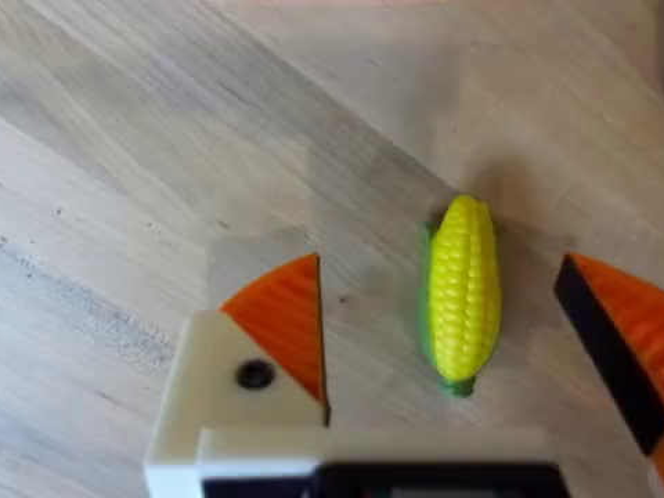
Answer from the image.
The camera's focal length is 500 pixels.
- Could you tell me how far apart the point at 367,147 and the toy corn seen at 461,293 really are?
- 8.0 centimetres
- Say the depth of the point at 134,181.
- 22.8 centimetres
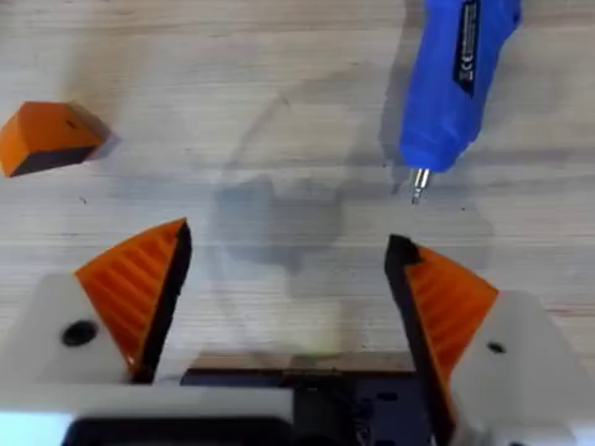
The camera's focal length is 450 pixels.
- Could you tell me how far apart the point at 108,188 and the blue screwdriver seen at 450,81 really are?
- 23.7 centimetres
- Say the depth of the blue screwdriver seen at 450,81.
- 25.8 centimetres
